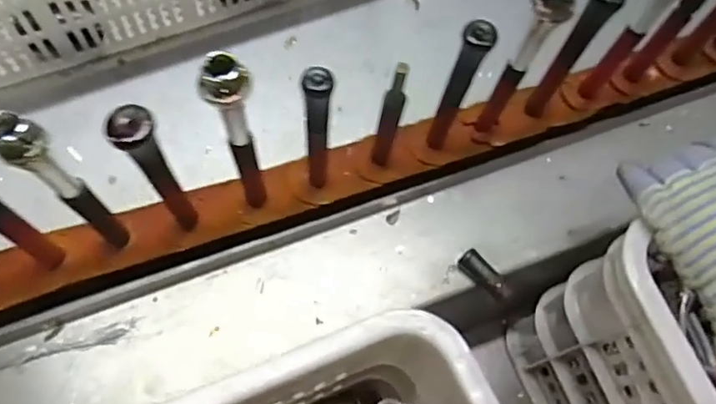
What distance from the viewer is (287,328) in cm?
44.5

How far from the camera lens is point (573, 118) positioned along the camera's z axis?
0.537m

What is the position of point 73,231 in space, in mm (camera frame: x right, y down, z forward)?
(-217, 23, 437)

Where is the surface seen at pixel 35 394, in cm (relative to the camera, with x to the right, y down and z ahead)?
(-23.1, 13.7, 41.1)

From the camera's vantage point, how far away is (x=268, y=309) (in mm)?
451

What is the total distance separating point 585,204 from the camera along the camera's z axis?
19.88 inches

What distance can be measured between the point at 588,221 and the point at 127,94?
0.426 meters

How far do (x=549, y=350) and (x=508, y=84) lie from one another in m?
0.252

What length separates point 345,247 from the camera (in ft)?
1.554

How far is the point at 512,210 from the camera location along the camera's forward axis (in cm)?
50.2

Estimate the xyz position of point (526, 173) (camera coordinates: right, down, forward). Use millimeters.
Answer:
(156, -27, 532)

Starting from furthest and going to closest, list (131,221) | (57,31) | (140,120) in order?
1. (57,31)
2. (131,221)
3. (140,120)

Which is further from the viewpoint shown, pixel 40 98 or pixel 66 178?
pixel 40 98

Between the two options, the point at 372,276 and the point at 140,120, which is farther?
the point at 372,276

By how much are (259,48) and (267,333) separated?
0.282 meters

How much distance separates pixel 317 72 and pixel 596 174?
0.308 meters

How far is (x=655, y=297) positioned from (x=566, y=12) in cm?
19.1

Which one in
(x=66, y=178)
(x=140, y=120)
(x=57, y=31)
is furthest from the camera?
(x=57, y=31)

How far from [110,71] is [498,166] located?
0.378m

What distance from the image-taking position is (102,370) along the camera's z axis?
42.2 cm

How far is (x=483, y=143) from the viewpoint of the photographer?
1.662 feet

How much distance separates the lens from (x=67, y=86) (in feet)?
1.773

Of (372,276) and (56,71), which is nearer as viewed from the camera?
(372,276)
